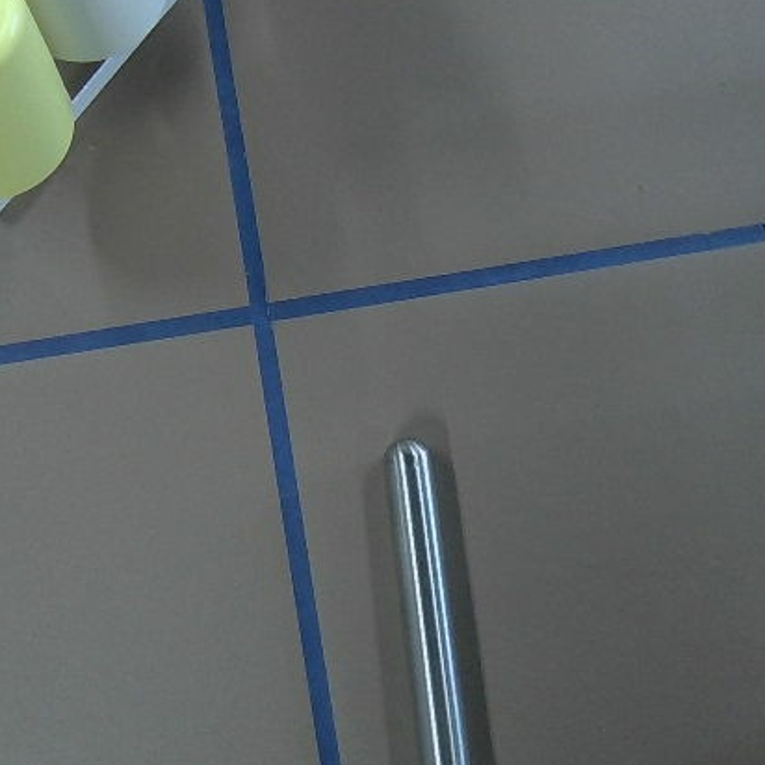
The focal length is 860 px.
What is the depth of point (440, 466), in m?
0.434
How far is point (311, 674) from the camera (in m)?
0.424
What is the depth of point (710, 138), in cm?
45.0
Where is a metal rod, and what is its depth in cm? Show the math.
Location: (413, 474)
Edges: (405, 612), (450, 606)
Apparent span = sqrt((450 - 405)^2 + (612 - 606)^2) = 45 px
Physical span: about 2.1 cm
Distance from the camera = focal length * physical span / apparent span = 860 * 2.1 / 45 = 40.1 cm
